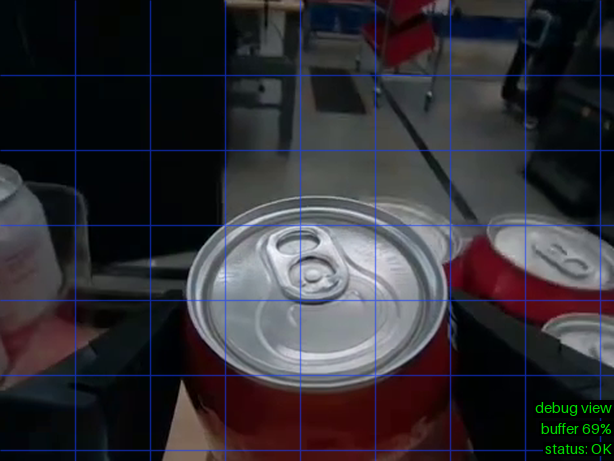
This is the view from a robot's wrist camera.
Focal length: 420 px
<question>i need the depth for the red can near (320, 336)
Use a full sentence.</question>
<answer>Measured from the camera, the red can near (320, 336) is 0.3 feet away.</answer>
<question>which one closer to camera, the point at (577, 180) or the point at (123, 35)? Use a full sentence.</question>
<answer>Weighing the point at (577, 180) against the point at (123, 35) for camera distance, the nearer is the point at (123, 35).</answer>
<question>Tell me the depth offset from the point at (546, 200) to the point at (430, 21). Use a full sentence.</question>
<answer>The distance from the camera to the point at (430, 21) minus the distance to the point at (546, 200) comes out to 2.9 feet.</answer>
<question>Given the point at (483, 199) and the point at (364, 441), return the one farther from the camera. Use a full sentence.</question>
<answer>Of the point at (483, 199) and the point at (364, 441), the camera is farther from the point at (483, 199).</answer>
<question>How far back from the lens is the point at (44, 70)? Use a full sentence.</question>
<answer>In camera coordinates, the point at (44, 70) has a depth of 3.5 feet.</answer>
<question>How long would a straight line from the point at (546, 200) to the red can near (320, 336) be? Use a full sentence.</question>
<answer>A straight line from the point at (546, 200) to the red can near (320, 336) would be 8.4 feet long.</answer>
